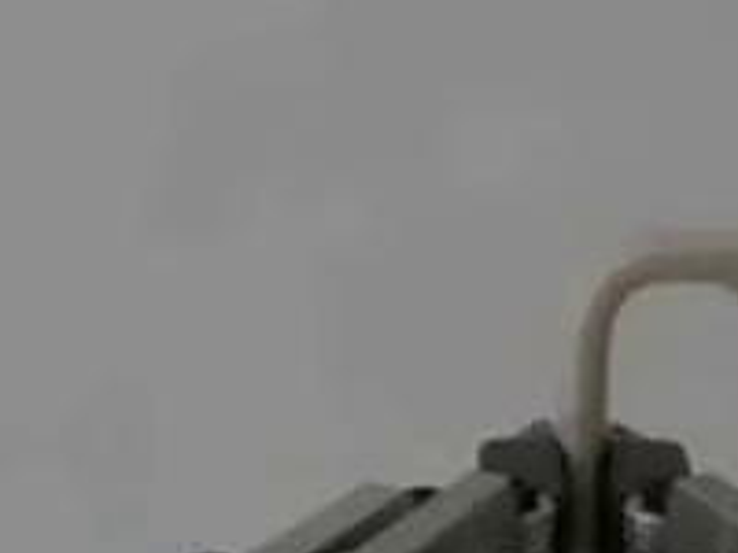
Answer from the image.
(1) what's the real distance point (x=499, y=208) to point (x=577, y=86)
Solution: 5.7 cm
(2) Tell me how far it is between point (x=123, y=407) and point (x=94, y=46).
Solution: 14.4 cm
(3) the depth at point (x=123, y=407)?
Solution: 50.6 cm
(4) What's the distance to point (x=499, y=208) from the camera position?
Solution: 48.4 cm
